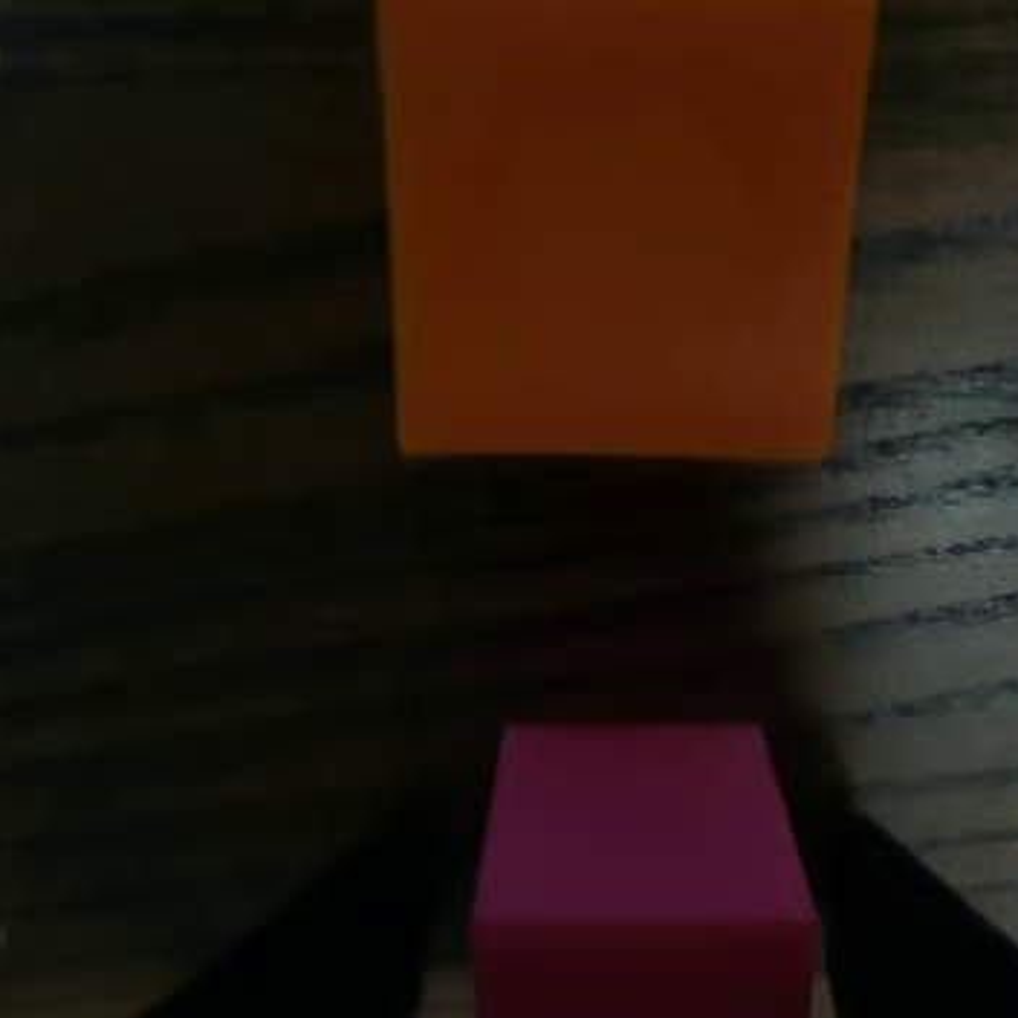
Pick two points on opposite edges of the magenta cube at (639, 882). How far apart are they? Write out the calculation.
True span ≈ 2.5 cm
Edges: (478, 882), (805, 882)
Span in pixels = 805 - 478 = 327 px
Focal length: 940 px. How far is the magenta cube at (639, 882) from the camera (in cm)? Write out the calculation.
Depth = focal length · true span / span in pixels = 940 · 2.5 / 327 = 7.2 cm
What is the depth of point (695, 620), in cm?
8.9
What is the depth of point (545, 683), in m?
0.09
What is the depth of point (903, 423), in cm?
8.3
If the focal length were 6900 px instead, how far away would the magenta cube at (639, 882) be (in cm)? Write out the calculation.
Depth = focal length · true span / span in pixels = 6900 · 2.5 / 327 = 52.8 cm
